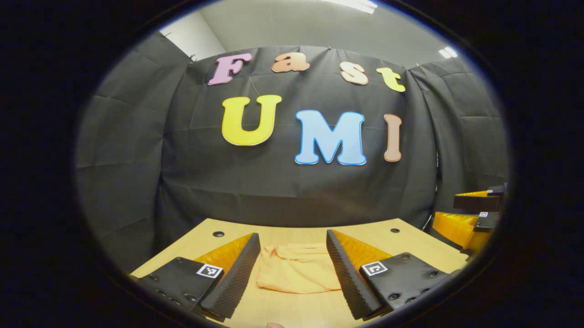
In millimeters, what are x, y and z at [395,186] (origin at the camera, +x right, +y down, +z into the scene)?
(637, 133, 733)

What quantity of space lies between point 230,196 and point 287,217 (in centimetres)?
33.5

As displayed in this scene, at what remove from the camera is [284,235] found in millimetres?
630

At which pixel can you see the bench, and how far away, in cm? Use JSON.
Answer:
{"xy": [292, 233], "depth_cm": 65.7}

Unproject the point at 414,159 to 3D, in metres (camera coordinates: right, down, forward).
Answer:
(0.812, -0.060, 0.722)

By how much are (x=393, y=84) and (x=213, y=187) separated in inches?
56.37

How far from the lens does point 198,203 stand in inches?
29.26

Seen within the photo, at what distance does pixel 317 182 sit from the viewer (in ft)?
2.371

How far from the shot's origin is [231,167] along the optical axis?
73.2 centimetres

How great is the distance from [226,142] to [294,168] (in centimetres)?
40.2

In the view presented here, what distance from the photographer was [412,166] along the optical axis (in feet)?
2.378

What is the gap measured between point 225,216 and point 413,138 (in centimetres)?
132.8

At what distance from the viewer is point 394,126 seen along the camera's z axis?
71.2 cm

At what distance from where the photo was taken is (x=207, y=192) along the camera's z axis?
74.0 centimetres

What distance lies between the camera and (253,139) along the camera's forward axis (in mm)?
737
